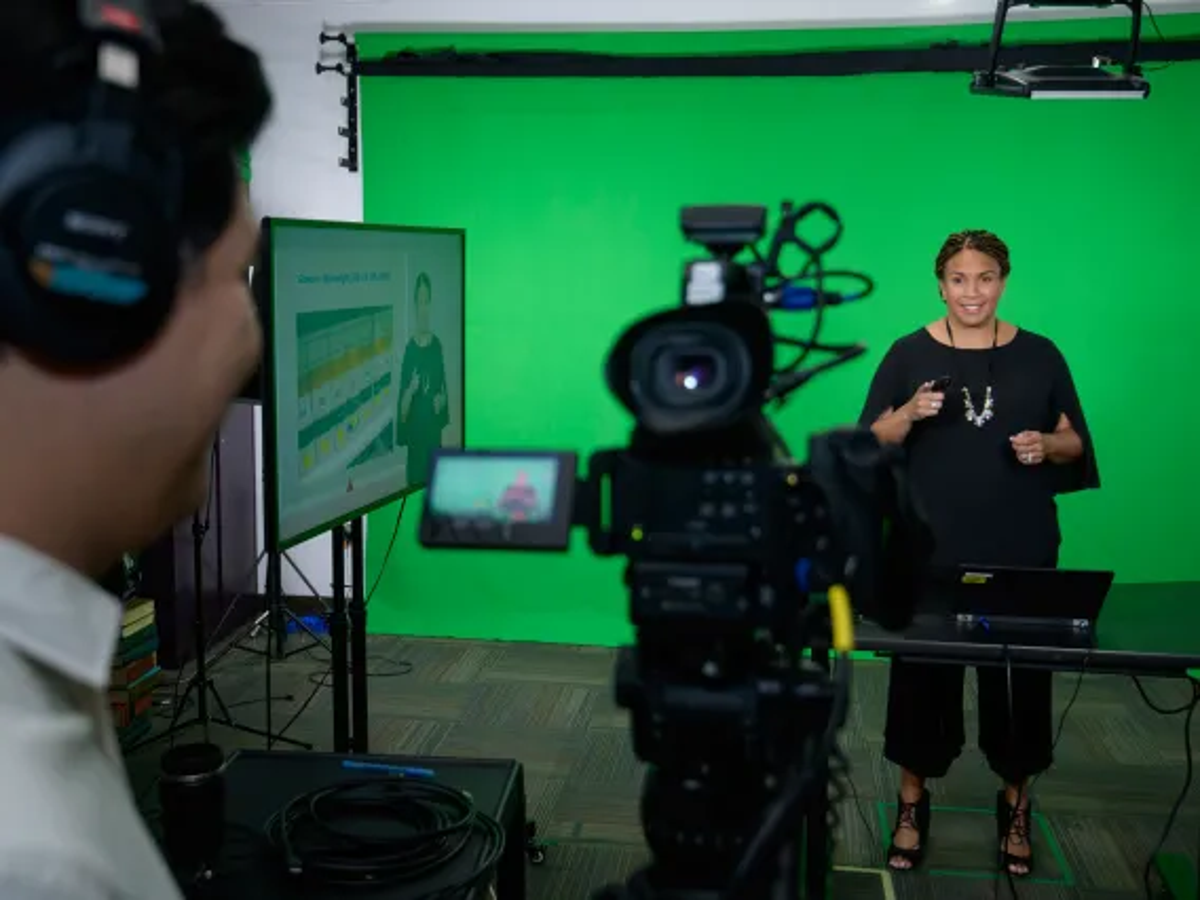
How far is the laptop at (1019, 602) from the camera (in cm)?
232.0
